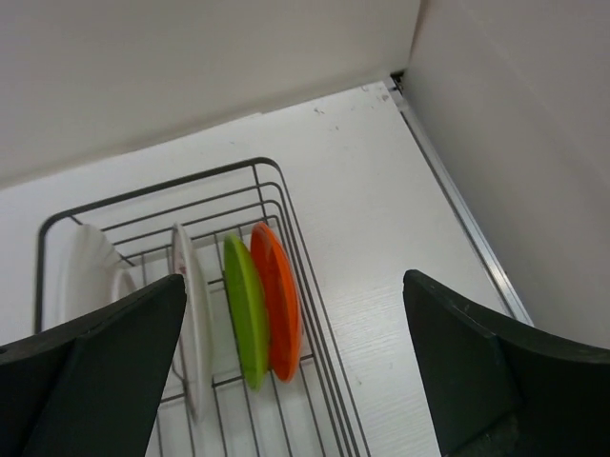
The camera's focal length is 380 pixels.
* **the point at (180, 209) distance from viewpoint:** 0.495 meters.
* **the point at (273, 132) distance from viewpoint:** 0.538 meters.
* **the point at (319, 403) distance from viewpoint:** 0.383 meters.
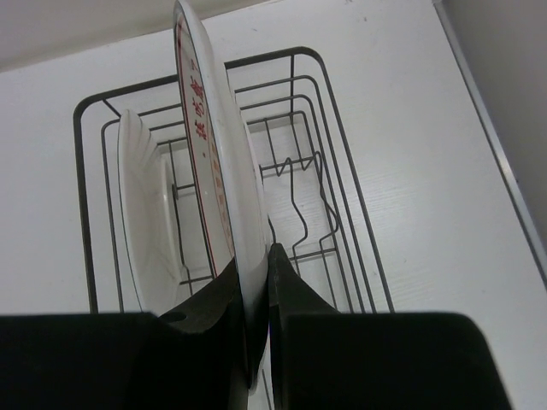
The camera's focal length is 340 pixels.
* **the point at (526, 78) distance from viewpoint:** 0.386 meters.
* **the point at (55, 146) distance from viewpoint:** 0.445 meters.
* **the point at (419, 326) distance from viewpoint:** 0.032 meters.
